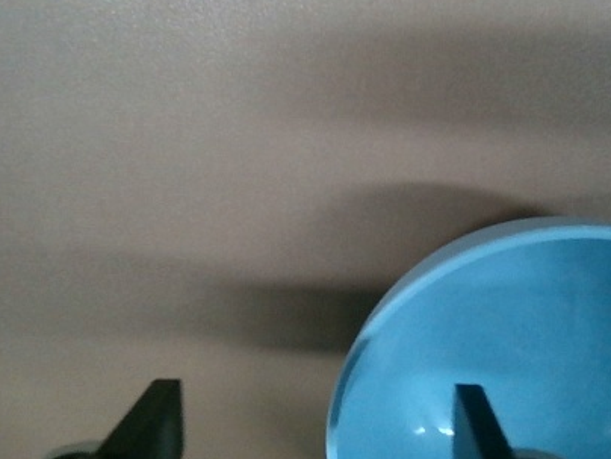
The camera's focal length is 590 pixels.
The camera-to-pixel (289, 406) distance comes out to 0.236 m.
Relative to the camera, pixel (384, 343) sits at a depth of 0.202 m.
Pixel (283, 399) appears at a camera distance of 0.235 m.
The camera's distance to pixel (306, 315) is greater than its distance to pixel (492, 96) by 0.034 m.
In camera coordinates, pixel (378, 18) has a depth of 0.184 m.
